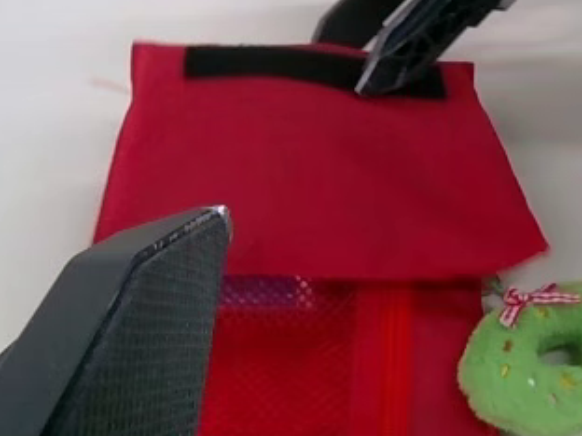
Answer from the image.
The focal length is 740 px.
Looking through the camera, point (463, 341) is about 27.9 centimetres away.
The photo places point (377, 23) at a depth of 37.3 centimetres.
The depth at point (420, 423) is 25.9 centimetres.
